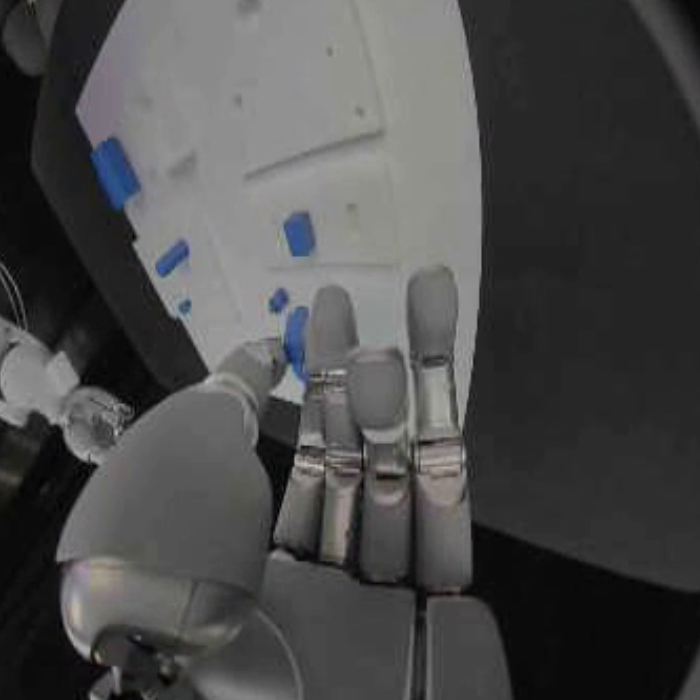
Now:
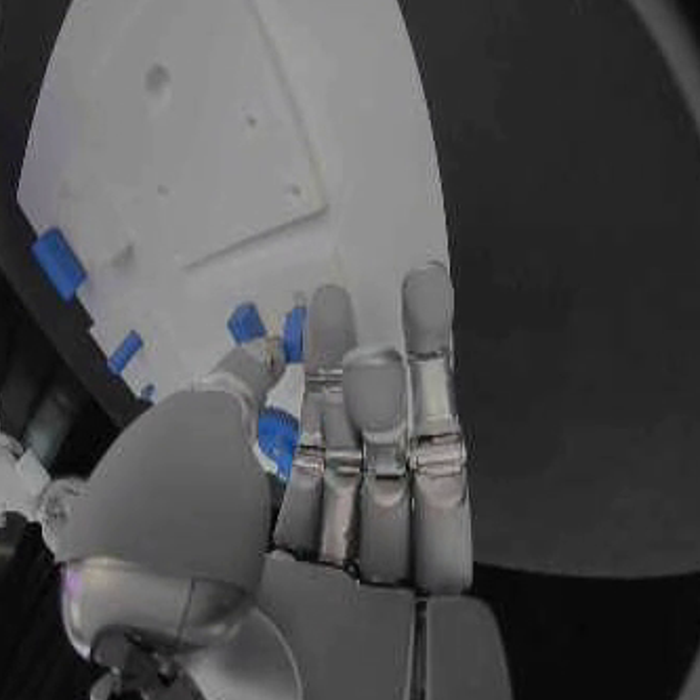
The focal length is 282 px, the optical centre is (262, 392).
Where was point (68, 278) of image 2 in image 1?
[120, 188]
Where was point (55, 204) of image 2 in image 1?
[122, 112]
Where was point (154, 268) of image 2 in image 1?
[214, 175]
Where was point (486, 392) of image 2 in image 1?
[508, 329]
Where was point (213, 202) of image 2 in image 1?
[285, 115]
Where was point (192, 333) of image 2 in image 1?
[241, 243]
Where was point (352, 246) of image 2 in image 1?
[401, 170]
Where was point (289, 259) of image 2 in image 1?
[346, 174]
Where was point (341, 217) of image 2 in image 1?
[395, 144]
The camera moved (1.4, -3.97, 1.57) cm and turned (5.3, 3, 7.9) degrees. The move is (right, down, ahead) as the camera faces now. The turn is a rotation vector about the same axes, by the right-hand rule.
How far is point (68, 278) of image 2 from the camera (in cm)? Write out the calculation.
Same point in image 1: (120, 188)
Lens distortion: too large to triangulate
Estimated depth ~ 23.6 cm
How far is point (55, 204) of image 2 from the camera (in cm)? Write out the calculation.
Same point in image 1: (122, 112)
Lens distortion: too large to triangulate
Estimated depth ~ 20.3 cm
